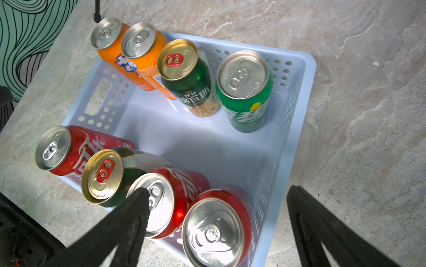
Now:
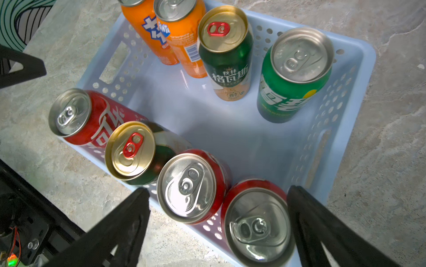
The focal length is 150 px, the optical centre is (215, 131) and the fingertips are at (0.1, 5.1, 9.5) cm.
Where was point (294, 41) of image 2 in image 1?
[236, 63]
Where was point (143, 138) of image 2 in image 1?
[114, 163]
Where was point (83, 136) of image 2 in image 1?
[66, 167]
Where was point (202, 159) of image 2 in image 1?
[163, 177]
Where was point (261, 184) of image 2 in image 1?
[215, 195]
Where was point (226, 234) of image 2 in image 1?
[184, 244]
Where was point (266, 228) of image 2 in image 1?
[218, 235]
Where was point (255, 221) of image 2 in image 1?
[208, 229]
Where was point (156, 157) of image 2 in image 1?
[125, 179]
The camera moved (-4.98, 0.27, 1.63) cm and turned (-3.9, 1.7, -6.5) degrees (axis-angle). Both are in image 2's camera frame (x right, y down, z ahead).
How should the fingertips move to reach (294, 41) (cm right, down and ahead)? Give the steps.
Match in image 1: (236, 63)
Lens distortion: small
Corrected for the turn = (236, 63) rotated by (3.9, -1.7, 6.5) degrees = (240, 53)
Shift in x = 240 − 294 = -54 px
Pixels from centre = 240 − 215 = 25 px
Depth = (focal length × move right − pixels from centre × move ahead) / shift = (150 × (-4.98) − 25 × 1.63) / (-54) = (-747 − 40.75) / (-54) = -787.75 / (-54) = 14.6 cm
Right of the camera ≈ 7.7 cm
Down from the camera ≈ -8.2 cm
From the fingertips = (right, down, depth) − fingertips = (7.7, -8.2, 14.6) − (0.1, 5.1, 9.5) = (7.6, -13.3, 5.1) cm
Between the fingers? no
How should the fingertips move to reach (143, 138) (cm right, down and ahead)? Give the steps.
Match in image 1: (114, 163)
Lens distortion: small
Corrected for the turn = (114, 163) rotated by (3.9, -1.7, 6.5) degrees = (106, 141)
Shift in x = 106 − 143 = -37 px
Pixels from centre = 106 − 215 = -109 px
Depth = (focal length × move right − pixels from centre × move ahead) / shift = (150 × (-4.98) − (-109) × 1.63) / (-37) = (-747 − (-177.67)) / (-37) = -569.33 / (-37) = 15.4 cm
Right of the camera = (x − centre x) × depth / focal length = (143 − 215) × 15.4 / 150 = -7.4 cm
Down from the camera = (y − centre y) × depth / focal length = (138 − 131) × 15.4 / 150 = 0.7 cm
From the fingertips = (right, down, depth) − fingertips = (-7.4, 0.7, 15.4) − (0.1, 5.1, 9.5) = (-7.5, -4.4, 5.9) cm
Between the fingers? no
